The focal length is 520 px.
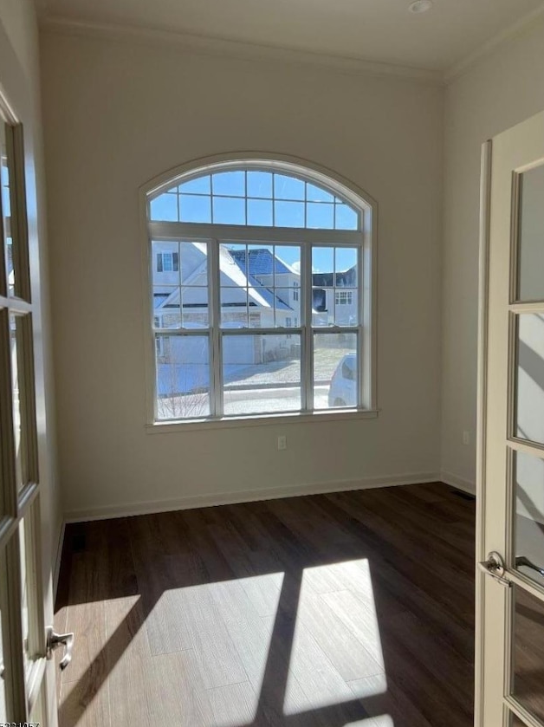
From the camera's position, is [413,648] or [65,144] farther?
[65,144]

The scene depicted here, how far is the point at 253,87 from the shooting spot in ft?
13.6

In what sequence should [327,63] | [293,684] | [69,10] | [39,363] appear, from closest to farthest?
[39,363], [293,684], [69,10], [327,63]

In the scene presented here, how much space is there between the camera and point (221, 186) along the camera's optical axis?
4.24 meters

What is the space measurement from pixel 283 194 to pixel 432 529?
9.56 ft

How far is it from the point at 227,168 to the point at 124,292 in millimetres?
1324

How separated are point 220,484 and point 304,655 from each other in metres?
2.07

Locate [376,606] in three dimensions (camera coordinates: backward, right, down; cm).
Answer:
(-271, 55, 127)

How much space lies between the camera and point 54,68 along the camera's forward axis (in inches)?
145

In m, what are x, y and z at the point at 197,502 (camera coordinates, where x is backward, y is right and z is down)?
(-4.20, -0.61, 1.12)

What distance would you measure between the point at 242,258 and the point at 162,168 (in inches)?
36.4

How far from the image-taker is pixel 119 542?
353cm

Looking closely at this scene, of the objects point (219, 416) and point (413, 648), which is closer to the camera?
point (413, 648)

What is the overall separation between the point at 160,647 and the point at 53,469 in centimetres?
140

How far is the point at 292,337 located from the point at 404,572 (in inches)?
84.6

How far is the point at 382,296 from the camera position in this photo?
15.2ft

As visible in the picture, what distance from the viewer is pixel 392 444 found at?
15.6ft

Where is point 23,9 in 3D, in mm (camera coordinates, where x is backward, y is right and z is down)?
(-2716, -1300, -1857)

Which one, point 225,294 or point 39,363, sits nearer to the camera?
point 39,363

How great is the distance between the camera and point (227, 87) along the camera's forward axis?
4.08 m

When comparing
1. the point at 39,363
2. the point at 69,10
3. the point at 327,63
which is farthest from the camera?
the point at 327,63

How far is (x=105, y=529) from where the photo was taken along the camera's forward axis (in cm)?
375

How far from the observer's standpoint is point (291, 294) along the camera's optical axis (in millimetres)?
4488
